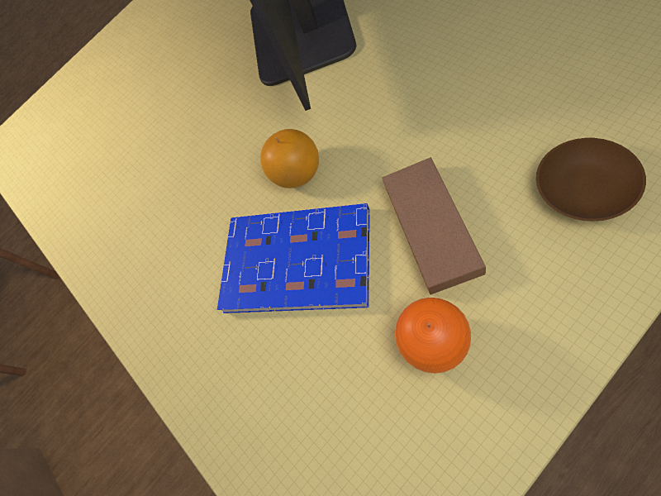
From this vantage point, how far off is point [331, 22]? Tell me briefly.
Roughly 74.1 centimeters from the viewpoint.

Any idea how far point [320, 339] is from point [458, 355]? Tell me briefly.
I'd say 17.2 centimeters.

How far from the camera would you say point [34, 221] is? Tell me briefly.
Roughly 77.4 centimeters.

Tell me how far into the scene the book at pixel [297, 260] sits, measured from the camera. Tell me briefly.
Looks like 56.9 centimeters.

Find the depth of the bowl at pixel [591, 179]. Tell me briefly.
I'd estimate 51.4 centimeters.

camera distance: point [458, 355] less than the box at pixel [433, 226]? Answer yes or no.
yes

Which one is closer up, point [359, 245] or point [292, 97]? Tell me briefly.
That's point [359, 245].

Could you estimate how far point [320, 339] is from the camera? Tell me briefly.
It's about 53.6 centimeters away.

